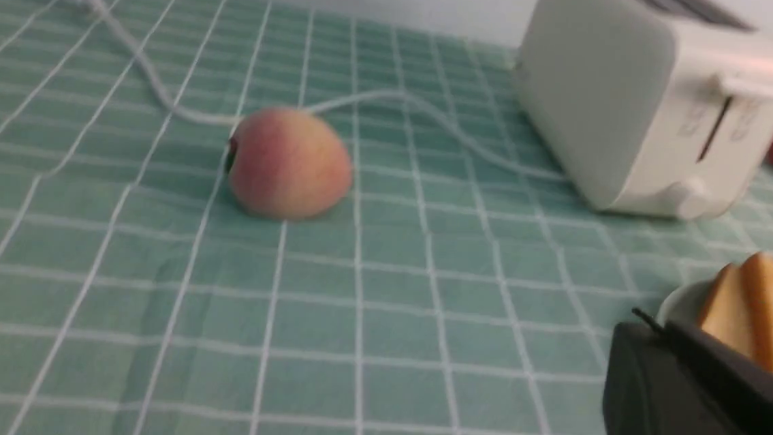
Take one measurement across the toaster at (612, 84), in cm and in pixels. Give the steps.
Physical size: about 24.1 cm
Edge pixels: (519, 48), (768, 146)
Apparent size = sqrt((768 - 519)^2 + (146 - 48)^2) = 268 px
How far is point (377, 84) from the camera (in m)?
0.597
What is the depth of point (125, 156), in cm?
41.0
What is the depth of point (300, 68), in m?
0.585
